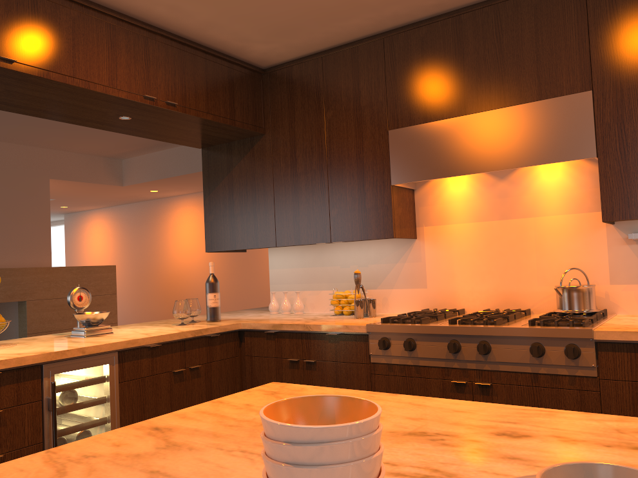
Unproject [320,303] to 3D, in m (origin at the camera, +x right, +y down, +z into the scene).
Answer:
(0.01, 0.44, 3.93)

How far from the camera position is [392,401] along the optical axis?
1.29m

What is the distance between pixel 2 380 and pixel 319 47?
8.25ft

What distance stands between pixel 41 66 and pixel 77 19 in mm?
333

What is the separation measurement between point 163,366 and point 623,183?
2.42m

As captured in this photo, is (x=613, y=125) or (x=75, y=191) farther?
(x=75, y=191)

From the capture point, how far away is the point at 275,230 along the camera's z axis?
12.4 feet

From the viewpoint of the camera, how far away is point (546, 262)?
3087 mm

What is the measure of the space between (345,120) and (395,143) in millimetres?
381

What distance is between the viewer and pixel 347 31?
3.34 m

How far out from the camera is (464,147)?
3040 millimetres

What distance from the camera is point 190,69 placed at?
10.9ft

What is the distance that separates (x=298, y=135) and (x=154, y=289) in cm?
736

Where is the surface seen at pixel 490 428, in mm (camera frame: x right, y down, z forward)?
(313, 347, 1045)

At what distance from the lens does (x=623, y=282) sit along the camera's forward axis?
287 cm

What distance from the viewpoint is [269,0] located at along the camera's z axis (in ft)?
9.55

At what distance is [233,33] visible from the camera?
330 cm

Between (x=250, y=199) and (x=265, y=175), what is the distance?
20cm

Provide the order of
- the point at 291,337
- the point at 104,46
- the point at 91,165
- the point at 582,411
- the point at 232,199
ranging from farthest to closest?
the point at 91,165 → the point at 232,199 → the point at 291,337 → the point at 104,46 → the point at 582,411

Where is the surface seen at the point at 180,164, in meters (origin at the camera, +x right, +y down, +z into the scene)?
(-1.92, -1.03, 7.93)

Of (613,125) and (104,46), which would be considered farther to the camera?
(104,46)

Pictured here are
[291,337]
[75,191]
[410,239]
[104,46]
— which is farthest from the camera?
[75,191]

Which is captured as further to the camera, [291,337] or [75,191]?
[75,191]
